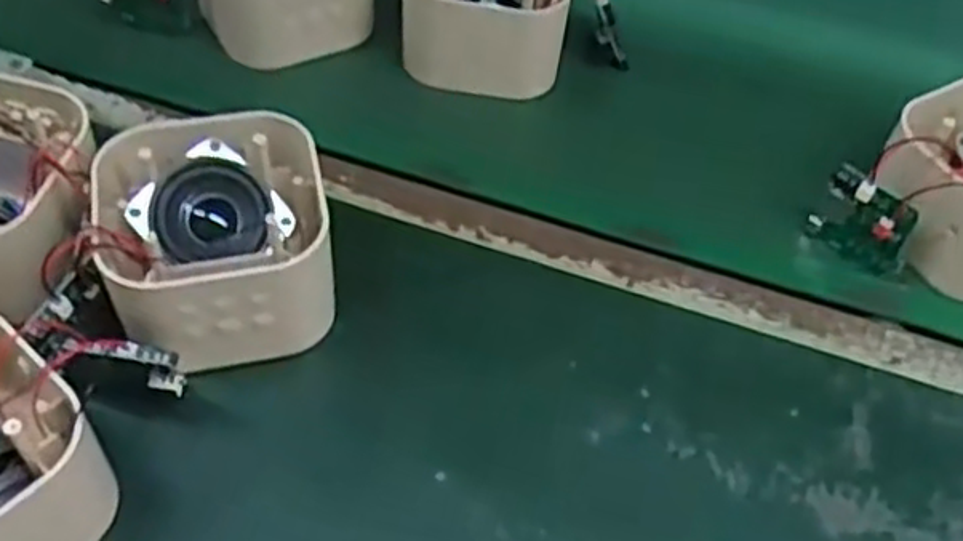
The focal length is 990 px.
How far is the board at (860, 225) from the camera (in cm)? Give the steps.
Endpoints: (807, 215), (902, 270)
Real size ~ 5.3 cm
Size in the image = sqrt((902 - 807)**2 + (270 - 215)**2) = 110 px
Distance from the camera = focal length * real size / size in the image = 990 * 5.3 / 110 = 47.7 cm
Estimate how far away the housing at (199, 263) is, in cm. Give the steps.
Endpoints: (211, 115), (211, 369)
Real size ~ 10.6 cm
Size in the image = 369 - 115 = 254 px
Distance from the camera = focal length * real size / size in the image = 990 * 10.6 / 254 = 41.3 cm
